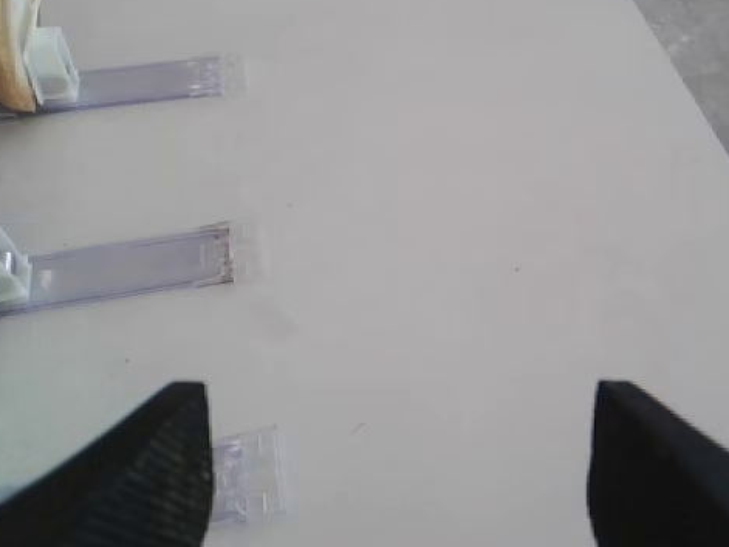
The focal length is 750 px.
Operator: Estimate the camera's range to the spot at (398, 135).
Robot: About 41.2 centimeters
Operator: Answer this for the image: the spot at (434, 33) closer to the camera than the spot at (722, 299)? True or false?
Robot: False
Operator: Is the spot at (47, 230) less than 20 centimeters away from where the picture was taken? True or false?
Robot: False
